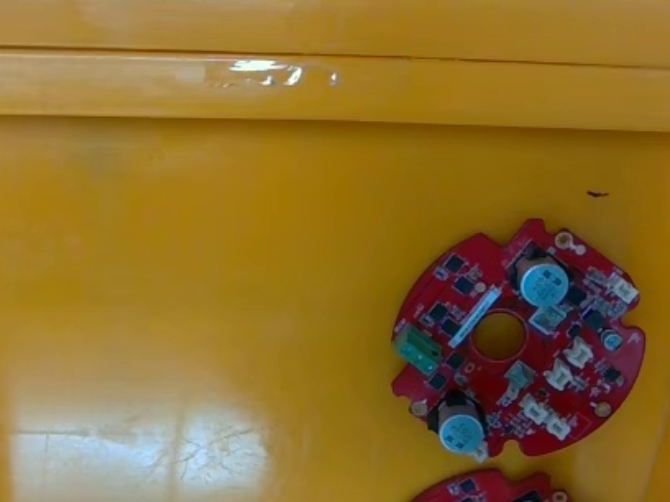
Quick one: depth of the circuit board at (575, 358)? Round it. Say it as you would aloud.
twenty-four centimetres
Teleop here, how wide is the circuit board at (575, 358) so I can set the jaws? Round it. Say it as you would aloud.
nine centimetres
